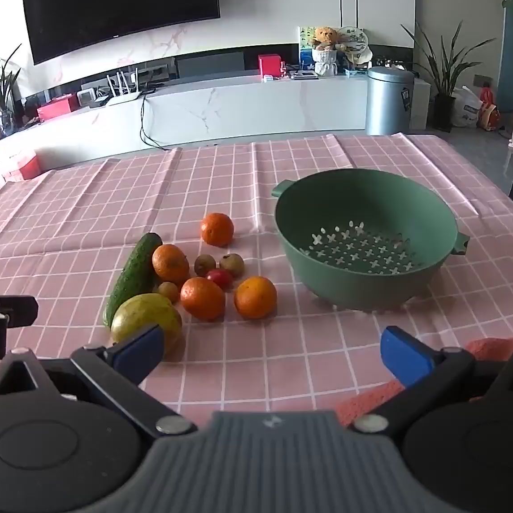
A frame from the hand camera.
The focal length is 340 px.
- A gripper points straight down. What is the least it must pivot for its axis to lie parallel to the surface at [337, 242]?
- 84 deg
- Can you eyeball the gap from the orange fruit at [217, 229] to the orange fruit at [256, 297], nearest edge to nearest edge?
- 100 mm
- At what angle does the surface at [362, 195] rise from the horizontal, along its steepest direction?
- 76 deg
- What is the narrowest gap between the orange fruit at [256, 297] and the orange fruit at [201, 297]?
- 12 mm
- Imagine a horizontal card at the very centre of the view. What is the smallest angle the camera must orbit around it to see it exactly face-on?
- 49 deg
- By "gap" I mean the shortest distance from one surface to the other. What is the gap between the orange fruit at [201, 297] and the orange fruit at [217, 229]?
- 90 mm
